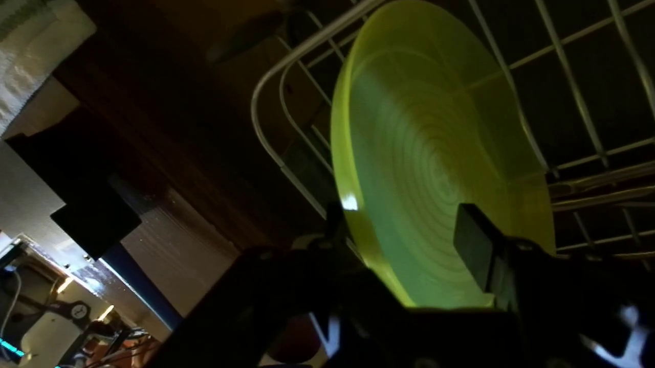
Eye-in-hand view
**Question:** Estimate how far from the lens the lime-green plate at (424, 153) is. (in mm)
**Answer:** 207

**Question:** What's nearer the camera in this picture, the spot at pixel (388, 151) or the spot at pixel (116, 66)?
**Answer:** spot at pixel (388, 151)

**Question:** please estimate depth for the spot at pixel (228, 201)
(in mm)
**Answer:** 267

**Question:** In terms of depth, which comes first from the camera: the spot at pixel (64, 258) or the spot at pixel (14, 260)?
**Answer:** spot at pixel (64, 258)

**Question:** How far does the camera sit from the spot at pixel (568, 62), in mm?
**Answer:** 230

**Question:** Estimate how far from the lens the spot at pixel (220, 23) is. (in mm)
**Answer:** 336

